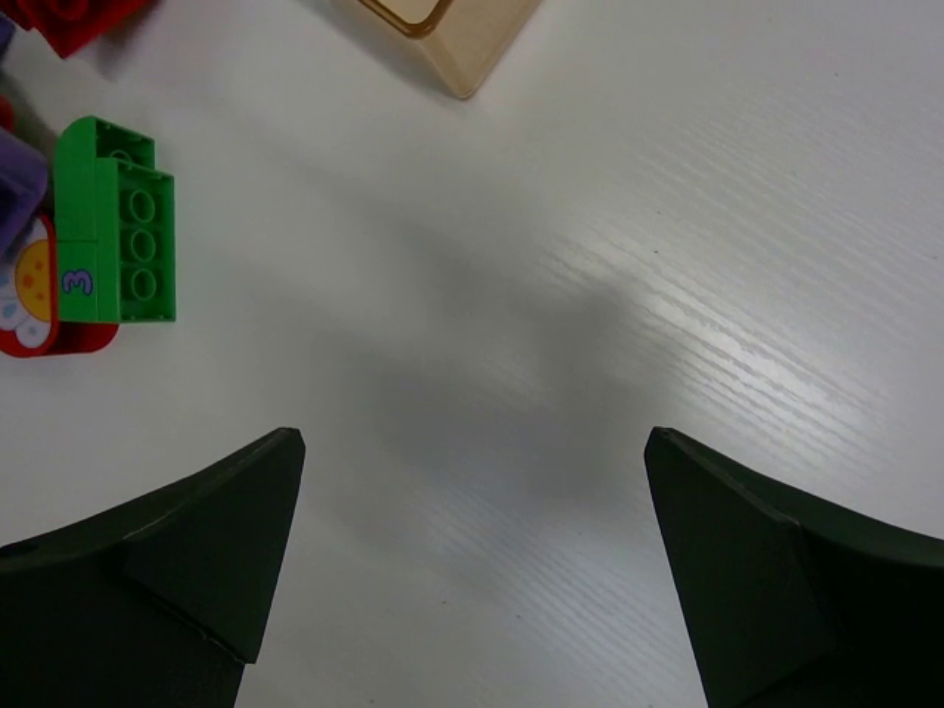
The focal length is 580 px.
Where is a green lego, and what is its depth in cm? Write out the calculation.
Location: (112, 198)
Edges: (113, 124), (117, 321)
Apparent size = √((117 - 113)² + (321 - 124)²) = 197 px
Actual size ≈ 7.8 cm
Depth = focal length × actual size / apparent size = 580 × 7.8 / 197 = 23.0 cm
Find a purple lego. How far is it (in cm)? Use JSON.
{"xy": [24, 173], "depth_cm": 21.5}
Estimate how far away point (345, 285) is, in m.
0.236
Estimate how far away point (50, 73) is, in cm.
25.4
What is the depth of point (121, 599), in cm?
7.5
